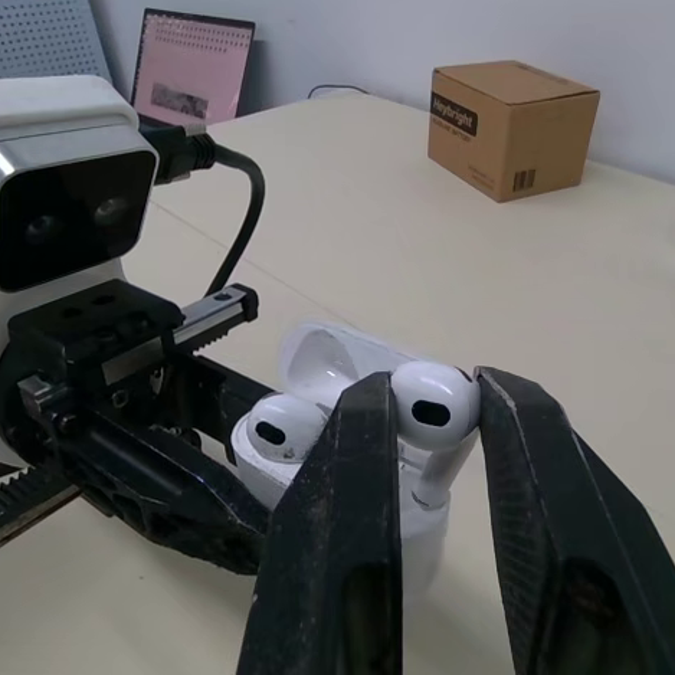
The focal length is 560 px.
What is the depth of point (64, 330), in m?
0.140
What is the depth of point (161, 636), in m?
0.220
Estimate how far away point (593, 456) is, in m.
0.071
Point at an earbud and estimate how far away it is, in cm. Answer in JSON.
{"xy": [287, 423], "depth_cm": 12.1}
